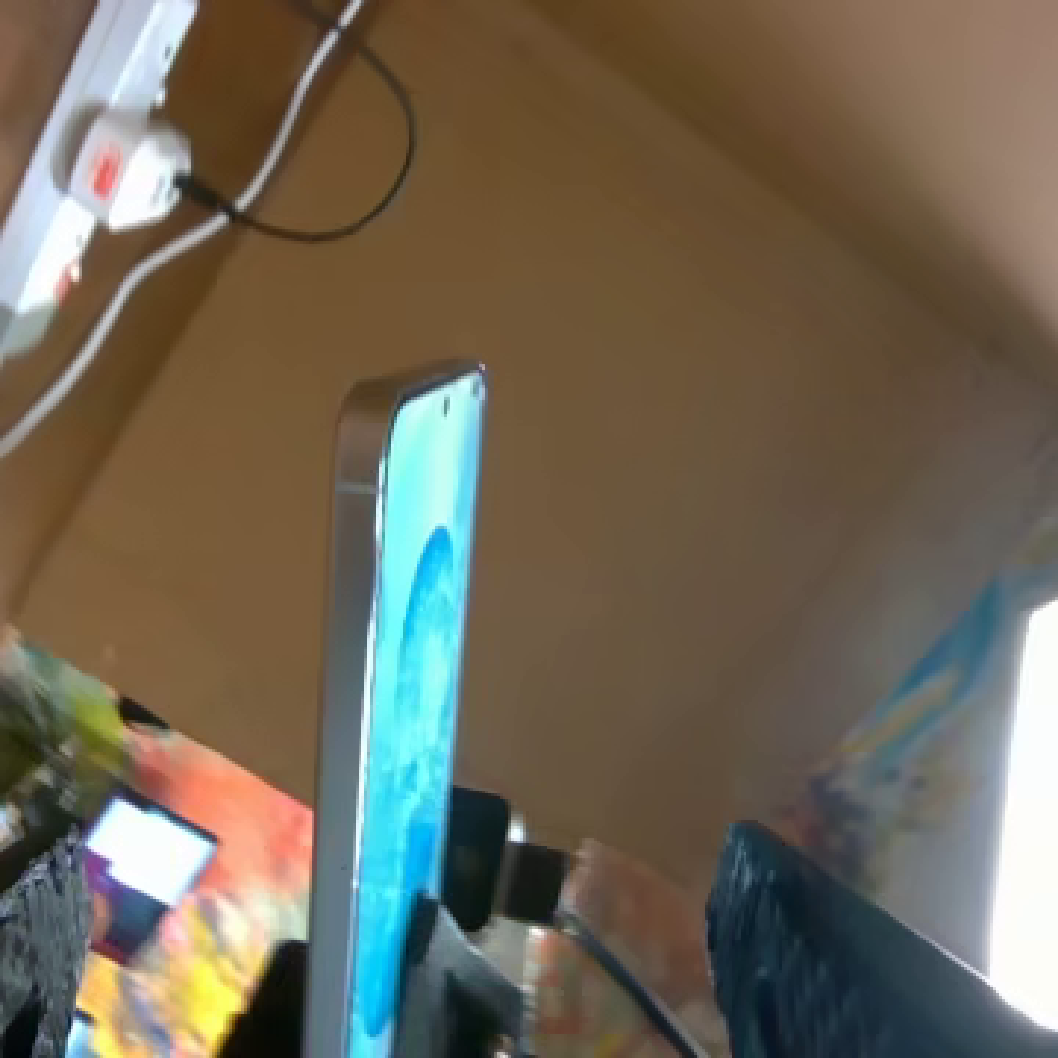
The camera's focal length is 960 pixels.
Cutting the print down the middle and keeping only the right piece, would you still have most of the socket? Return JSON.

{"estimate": "no"}

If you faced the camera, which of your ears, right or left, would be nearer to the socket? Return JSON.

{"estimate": "right"}

